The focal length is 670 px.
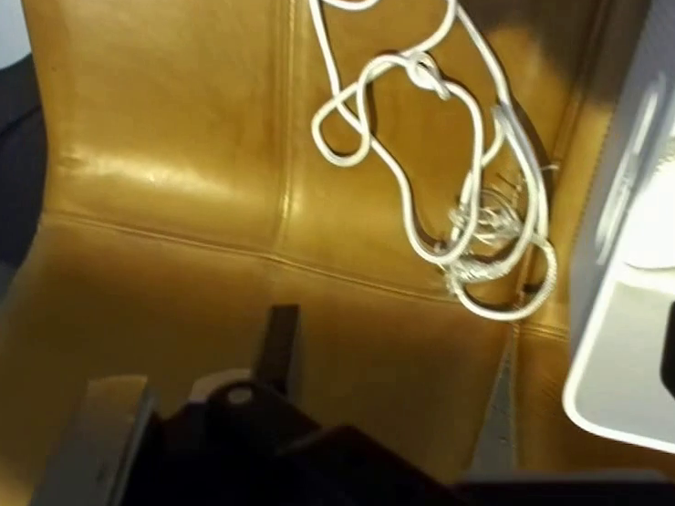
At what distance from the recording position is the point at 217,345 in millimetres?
535

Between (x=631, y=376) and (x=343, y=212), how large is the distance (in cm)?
25.2

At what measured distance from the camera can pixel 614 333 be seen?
0.472 metres

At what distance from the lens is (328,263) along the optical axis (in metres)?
0.574

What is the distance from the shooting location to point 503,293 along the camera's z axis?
0.525 metres

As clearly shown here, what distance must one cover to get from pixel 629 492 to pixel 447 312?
453 millimetres

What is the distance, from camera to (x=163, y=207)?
0.592 m

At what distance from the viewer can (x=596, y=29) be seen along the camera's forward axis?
0.430 metres

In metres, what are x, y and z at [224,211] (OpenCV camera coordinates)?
(-0.097, -0.035, 0.583)

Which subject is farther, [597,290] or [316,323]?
[316,323]

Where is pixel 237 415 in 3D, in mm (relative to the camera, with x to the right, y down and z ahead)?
(-16, 26, 109)

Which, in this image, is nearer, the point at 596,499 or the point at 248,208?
the point at 596,499

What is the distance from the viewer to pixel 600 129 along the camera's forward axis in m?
0.452

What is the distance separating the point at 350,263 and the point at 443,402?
147mm

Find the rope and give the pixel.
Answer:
(425,70)

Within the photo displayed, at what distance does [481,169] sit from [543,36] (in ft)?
0.331

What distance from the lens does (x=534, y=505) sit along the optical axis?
0.088 m

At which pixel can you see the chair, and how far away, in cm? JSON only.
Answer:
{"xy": [166, 111], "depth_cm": 55.7}

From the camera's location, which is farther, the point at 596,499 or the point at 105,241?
the point at 105,241
